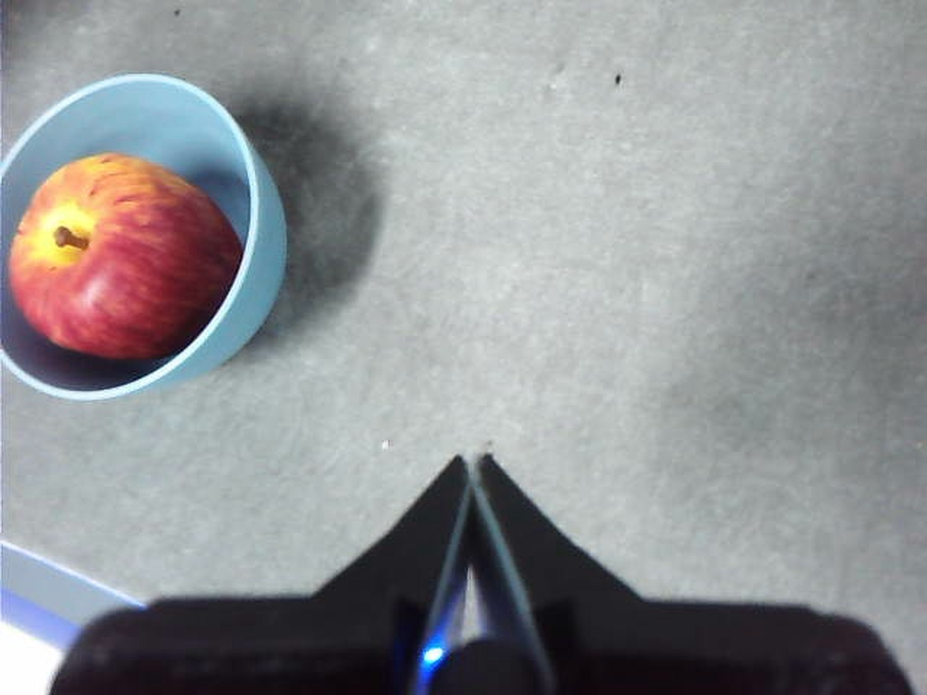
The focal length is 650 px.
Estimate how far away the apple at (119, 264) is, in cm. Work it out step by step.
True size ≈ 7.1 cm
Edge pixels: (77, 349), (167, 169)
Size in the image = √((167 − 77)² + (349 − 169)²) = 201 px
Distance from the camera = focal length × true size ÷ size in the image = 650 × 7.1 ÷ 201 = 23.0 cm
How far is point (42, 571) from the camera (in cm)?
27.8
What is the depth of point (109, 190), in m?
0.222
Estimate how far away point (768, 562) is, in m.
0.217
